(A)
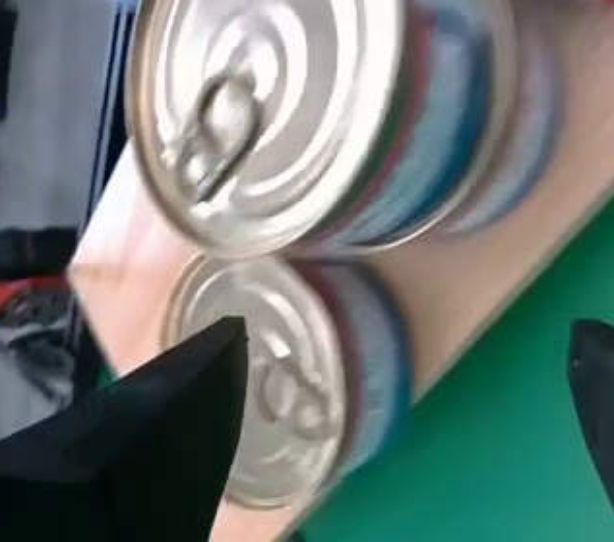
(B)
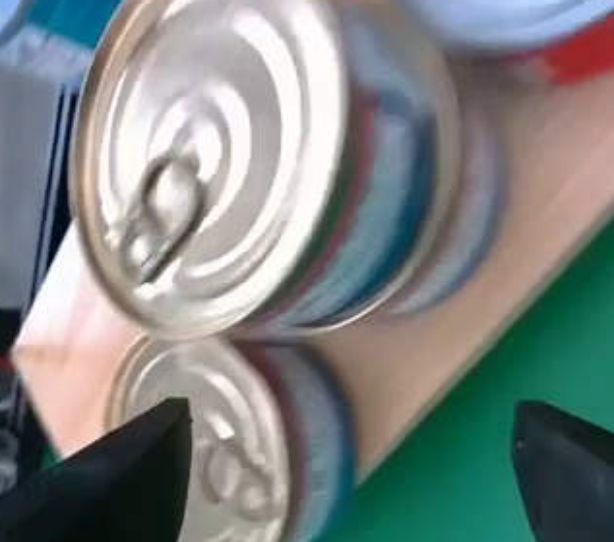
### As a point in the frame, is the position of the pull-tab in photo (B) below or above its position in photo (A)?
Below.

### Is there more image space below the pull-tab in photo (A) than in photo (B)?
Yes.

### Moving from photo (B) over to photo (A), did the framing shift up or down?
Down.

